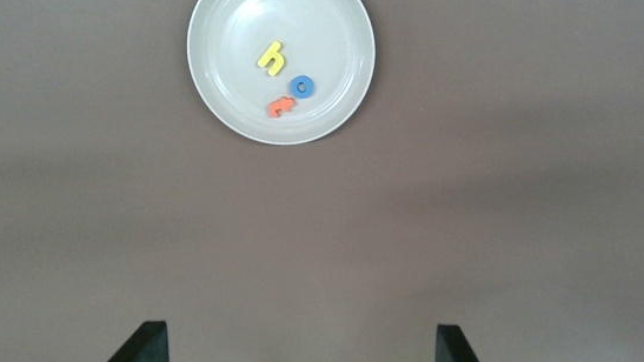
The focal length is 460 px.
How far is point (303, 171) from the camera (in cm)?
55.1
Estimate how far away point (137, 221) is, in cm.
57.0
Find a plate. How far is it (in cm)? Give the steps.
Location: (281, 8)
Edges: (187, 48), (374, 48)
Apparent size = 374 - 187 = 187 px
Physical size: about 19.8 cm
Depth = focal length * physical size / apparent size = 460 * 19.8 / 187 = 48.7 cm
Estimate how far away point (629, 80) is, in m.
0.520
